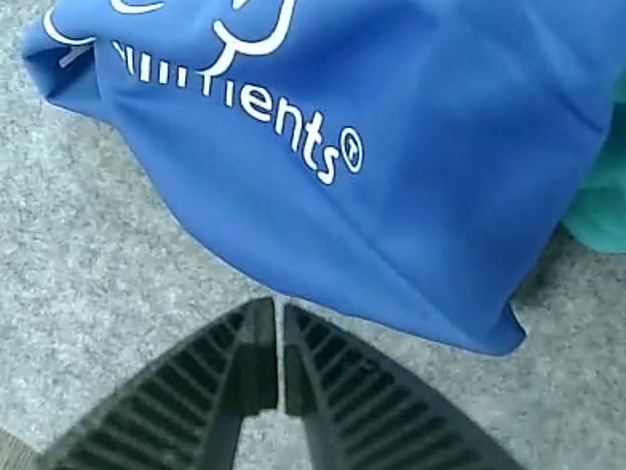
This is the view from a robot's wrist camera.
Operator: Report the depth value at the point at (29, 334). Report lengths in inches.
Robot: approx. 11.4 inches
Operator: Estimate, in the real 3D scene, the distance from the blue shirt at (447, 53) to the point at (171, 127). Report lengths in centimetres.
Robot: approx. 12.1 centimetres
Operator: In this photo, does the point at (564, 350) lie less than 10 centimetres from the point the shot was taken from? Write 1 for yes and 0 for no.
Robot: 0
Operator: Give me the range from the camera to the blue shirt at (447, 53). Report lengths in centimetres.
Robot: approx. 14.1 centimetres
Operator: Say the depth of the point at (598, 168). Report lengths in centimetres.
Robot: approx. 20.6 centimetres
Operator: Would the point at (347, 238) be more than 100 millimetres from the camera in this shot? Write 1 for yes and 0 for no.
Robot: 1
